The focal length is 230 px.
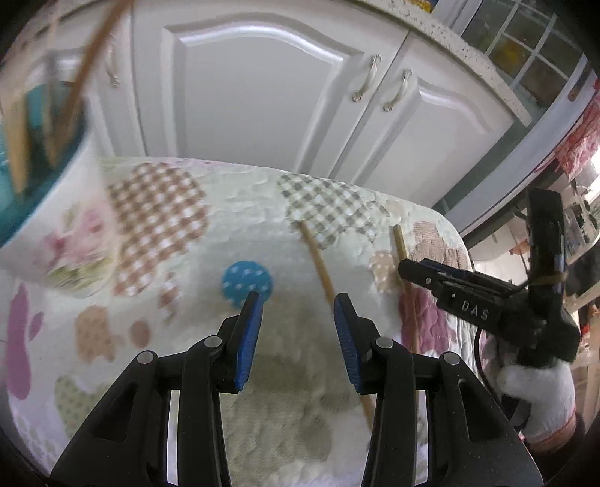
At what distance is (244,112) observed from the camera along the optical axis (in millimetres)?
369

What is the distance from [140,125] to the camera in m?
0.333

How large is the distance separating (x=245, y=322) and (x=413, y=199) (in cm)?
74.1

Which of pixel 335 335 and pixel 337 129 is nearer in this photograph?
pixel 335 335

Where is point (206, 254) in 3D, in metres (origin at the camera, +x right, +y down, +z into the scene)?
(-0.075, 0.008, 0.182)

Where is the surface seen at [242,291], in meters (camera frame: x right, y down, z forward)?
(-0.043, 0.037, 0.177)

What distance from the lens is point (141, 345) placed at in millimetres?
133

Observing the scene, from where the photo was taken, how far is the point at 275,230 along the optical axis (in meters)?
0.211

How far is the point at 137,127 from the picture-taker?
333mm

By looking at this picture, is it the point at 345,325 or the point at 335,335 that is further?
the point at 335,335

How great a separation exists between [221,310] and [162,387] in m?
0.104

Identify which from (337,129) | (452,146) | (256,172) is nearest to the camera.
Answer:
(256,172)

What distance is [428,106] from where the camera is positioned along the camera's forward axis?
1.198 feet

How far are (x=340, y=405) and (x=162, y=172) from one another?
0.275 metres

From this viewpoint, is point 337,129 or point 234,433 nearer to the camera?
point 234,433

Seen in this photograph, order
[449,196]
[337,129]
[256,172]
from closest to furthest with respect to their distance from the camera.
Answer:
[256,172], [337,129], [449,196]

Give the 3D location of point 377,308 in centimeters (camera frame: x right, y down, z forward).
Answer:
(7.5, 5.9, 20.2)

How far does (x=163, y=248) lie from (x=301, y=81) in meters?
0.342

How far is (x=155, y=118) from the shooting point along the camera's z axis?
0.333 metres

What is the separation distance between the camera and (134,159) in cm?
20.4

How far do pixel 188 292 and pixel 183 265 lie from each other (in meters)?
0.024

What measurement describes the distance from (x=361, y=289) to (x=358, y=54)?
366 mm

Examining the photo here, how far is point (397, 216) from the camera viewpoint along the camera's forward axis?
0.265 meters
